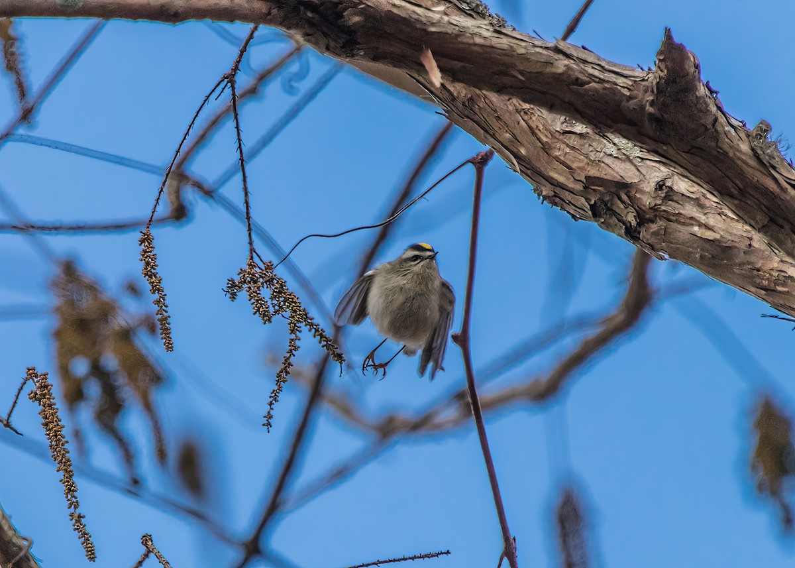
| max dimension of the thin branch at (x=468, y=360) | 23.4 centimetres |
